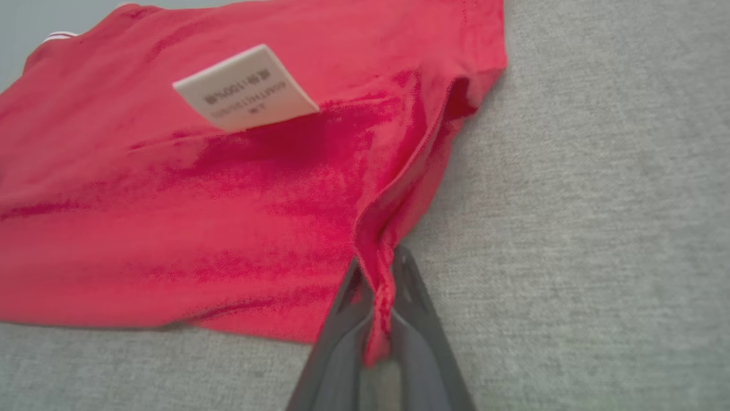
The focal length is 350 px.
**Need depth of the surface at (349, 287) from the camera. Answer in millimeters.**
83 mm

**What's the straight distance from the surface at (492, 280) over to the surface at (353, 68)? Answer in millimeters.**
112 mm

**From where this photo was taken, how far away is the surface at (237, 352)? Answer in millimeters.**
98 mm

**Give me the depth of the surface at (492, 280). Answer in millimeters.**
89 mm

